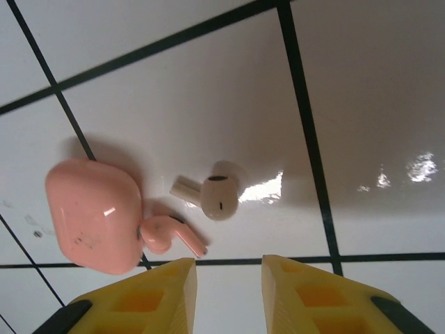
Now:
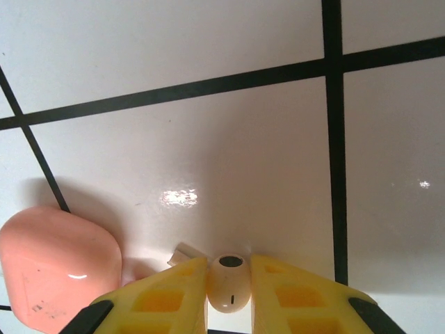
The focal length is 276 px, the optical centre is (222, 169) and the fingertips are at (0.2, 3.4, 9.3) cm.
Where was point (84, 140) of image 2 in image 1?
[103, 97]
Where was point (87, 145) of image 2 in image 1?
[105, 100]
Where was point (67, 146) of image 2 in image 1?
[91, 104]
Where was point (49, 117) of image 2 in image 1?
[75, 82]
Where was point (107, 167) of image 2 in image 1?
[121, 117]
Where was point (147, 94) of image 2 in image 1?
[145, 48]
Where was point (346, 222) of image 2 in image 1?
[314, 132]
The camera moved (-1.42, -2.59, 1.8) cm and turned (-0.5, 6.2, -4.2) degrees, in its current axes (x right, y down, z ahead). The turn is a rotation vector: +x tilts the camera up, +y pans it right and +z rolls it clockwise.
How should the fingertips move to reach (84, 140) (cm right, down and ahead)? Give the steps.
In image 1: (103, 97)
Lens distortion: small
With the camera's turn undone = (103, 97) rotated by (0.5, -6.2, 4.2) degrees = (72, 80)
Disparity in y = 80 - 140 = -60 px
Pixels from centre = 80 - 169 = -89 px
Depth = (focal length · move down - pixels from centre · move ahead) / disparity = (276 · (-2.59) - (-89) · 1.8) / (-60) = (-714.84 - (-160.2)) / (-60) = -554.64 / (-60) = 9.2 cm
Right of the camera = (x - centre x) · depth / focal length = (84 - 222) · 9.2 / 276 = -4.6 cm
Down from the camera = (y - centre y) · depth / focal length = (140 - 169) · 9.2 / 276 = -1.0 cm
Offset = (right, down, depth) - fingertips = (-4.6, -1.0, 9.2) - (0.2, 3.4, 9.3) = (-4.8, -4.4, -0.1) cm
Between the fingers? no
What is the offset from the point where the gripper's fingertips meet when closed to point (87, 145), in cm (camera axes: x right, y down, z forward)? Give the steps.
In image 1: (105, 100)
Lens distortion: small
With the camera's turn undone = (105, 100) rotated by (0.5, -6.2, 4.2) degrees = (74, 84)
Disparity in y = 84 - 145 = -61 px
Pixels from centre = 84 - 169 = -85 px
Depth = (focal length · move down - pixels from centre · move ahead) / disparity = (276 · (-2.59) - (-85) · 1.8) / (-61) = (-714.84 - (-153)) / (-61) = -561.84 / (-61) = 9.2 cm
Right of the camera = (x - centre x) · depth / focal length = (87 - 222) · 9.2 / 276 = -4.5 cm
Down from the camera = (y - centre y) · depth / focal length = (145 - 169) · 9.2 / 276 = -0.8 cm
Offset = (right, down, depth) - fingertips = (-4.5, -0.8, 9.2) - (0.2, 3.4, 9.3) = (-4.7, -4.2, -0.1) cm
Between the fingers? no
